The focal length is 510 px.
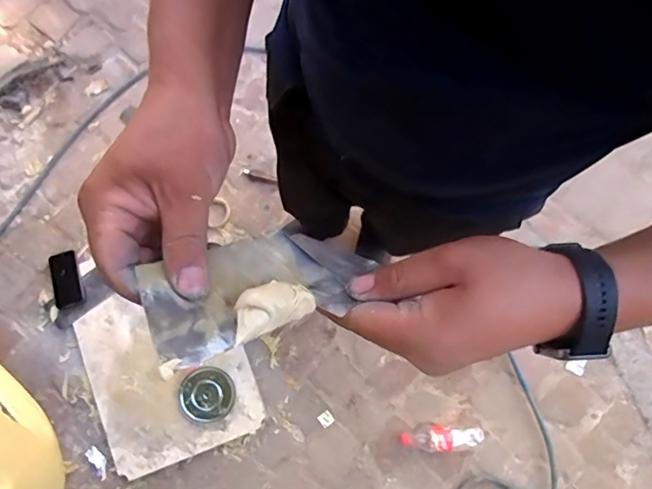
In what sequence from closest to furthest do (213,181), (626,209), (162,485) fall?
1. (213,181)
2. (162,485)
3. (626,209)

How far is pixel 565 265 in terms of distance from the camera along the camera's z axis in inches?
11.84

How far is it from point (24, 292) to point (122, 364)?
0.341m

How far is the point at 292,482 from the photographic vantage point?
132.9 centimetres

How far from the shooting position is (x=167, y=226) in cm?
29.3

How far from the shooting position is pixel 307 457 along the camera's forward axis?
4.407 feet

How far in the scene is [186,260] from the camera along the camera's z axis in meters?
0.293

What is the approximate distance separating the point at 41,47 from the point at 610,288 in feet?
5.525

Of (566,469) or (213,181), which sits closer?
(213,181)

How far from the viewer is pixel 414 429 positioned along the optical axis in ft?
4.517

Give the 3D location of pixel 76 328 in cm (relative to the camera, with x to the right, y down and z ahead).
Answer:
(-65.6, 22.2, 133.7)

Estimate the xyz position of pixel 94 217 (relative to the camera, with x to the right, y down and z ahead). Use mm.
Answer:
(-130, -15, 288)

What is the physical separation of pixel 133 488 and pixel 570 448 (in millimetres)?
1167

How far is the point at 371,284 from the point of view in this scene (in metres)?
0.324

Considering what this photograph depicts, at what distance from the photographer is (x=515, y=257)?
29.4 centimetres

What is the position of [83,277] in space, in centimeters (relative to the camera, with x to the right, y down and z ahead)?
(-65.3, 8.9, 137.2)

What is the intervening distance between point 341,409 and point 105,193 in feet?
3.938

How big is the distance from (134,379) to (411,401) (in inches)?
29.12

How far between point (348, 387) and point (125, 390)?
58.4 cm

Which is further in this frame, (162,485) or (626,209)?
(626,209)

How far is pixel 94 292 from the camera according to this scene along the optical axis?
1.371 m

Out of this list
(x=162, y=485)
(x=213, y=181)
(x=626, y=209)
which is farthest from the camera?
(x=626, y=209)

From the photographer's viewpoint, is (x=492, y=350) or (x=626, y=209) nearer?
(x=492, y=350)
